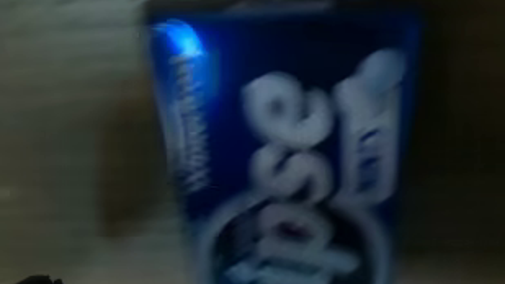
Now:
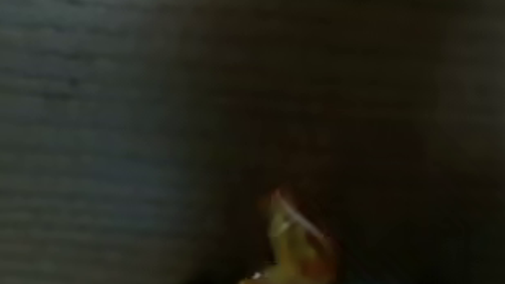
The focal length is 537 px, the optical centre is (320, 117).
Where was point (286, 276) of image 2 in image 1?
moved
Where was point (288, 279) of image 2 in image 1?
moved
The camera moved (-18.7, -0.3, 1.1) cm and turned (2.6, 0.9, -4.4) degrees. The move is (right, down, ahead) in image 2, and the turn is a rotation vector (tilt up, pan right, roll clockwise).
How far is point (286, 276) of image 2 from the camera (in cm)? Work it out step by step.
Match in image 1: it moved, so can't triangulate
Depth by eye ≈ 7.6 cm
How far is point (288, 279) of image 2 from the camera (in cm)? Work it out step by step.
Match in image 1: it moved, so can't triangulate
Depth by eye ≈ 7.6 cm
